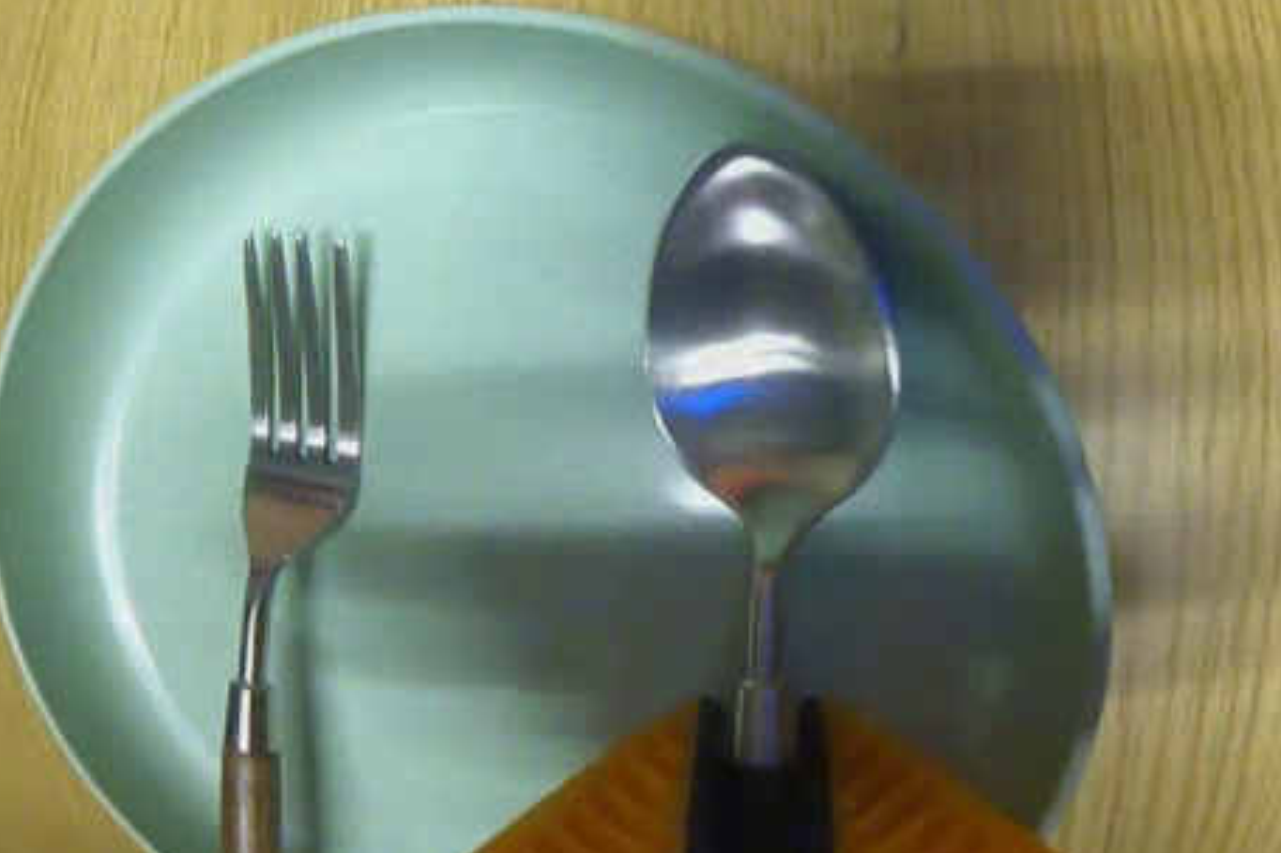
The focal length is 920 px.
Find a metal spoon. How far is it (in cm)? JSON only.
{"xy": [761, 302], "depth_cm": 13.2}
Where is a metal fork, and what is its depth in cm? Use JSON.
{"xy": [299, 344], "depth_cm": 15.3}
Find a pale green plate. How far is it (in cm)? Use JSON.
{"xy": [510, 612], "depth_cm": 15.3}
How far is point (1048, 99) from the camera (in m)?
0.153
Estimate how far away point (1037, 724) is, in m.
0.130
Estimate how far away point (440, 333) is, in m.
0.154
